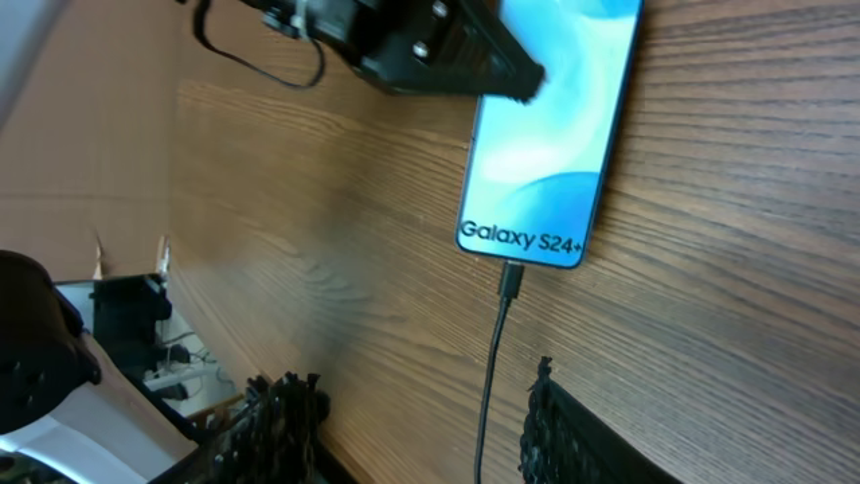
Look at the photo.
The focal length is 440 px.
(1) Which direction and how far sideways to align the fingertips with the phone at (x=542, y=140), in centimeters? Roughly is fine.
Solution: The side-to-side move that centers the gripper on the phone at (x=542, y=140) is 6 centimeters to the right.
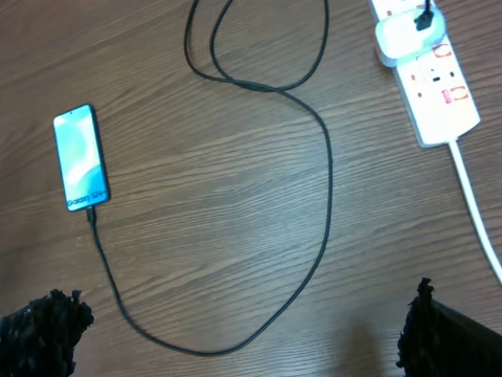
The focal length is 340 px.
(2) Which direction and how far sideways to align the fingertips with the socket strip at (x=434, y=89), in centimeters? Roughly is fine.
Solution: The side-to-side move that centers the gripper on the socket strip at (x=434, y=89) is 21 centimeters to the right.
